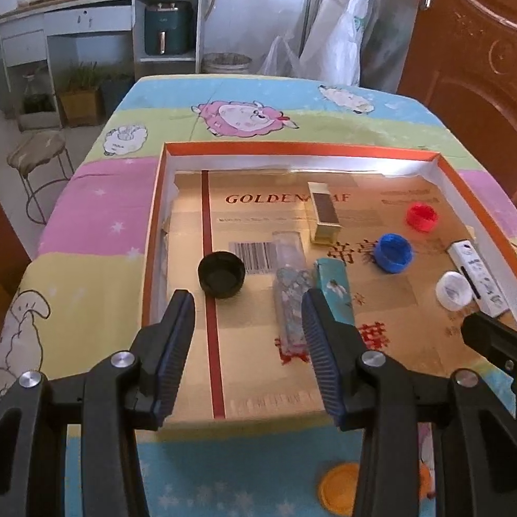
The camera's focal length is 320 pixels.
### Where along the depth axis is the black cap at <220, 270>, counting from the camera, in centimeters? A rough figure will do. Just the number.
21

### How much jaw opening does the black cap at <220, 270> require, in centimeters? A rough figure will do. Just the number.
3

